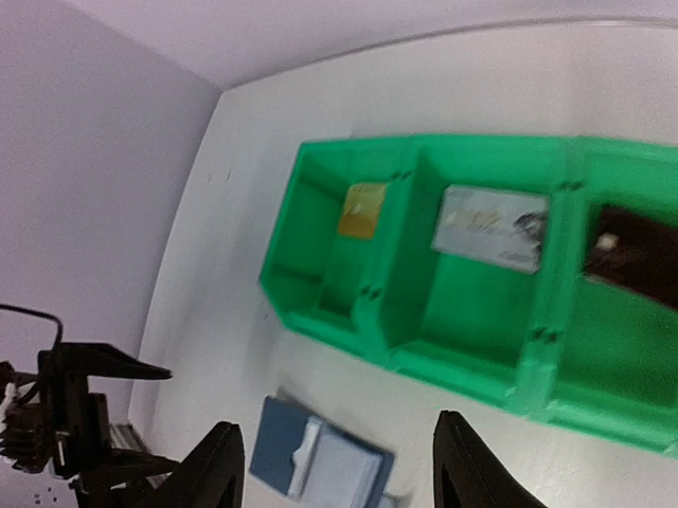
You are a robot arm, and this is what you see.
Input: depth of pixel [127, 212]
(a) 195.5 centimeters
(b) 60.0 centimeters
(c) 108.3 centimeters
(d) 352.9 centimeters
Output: b
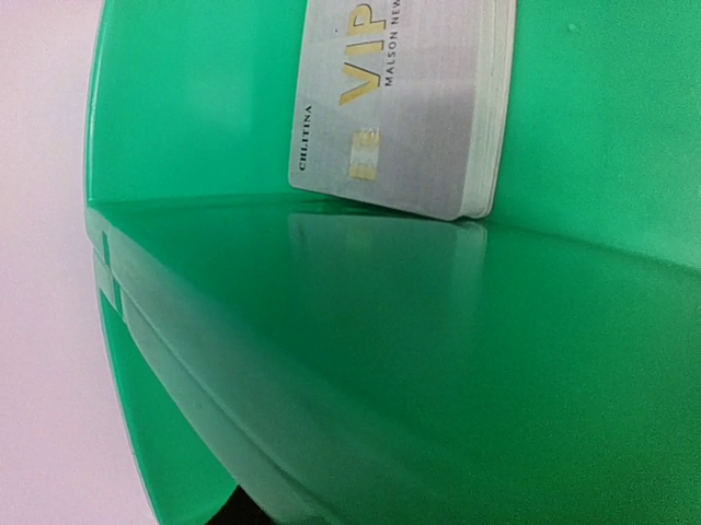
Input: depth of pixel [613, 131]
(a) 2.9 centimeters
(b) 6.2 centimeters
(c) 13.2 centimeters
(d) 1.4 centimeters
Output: b
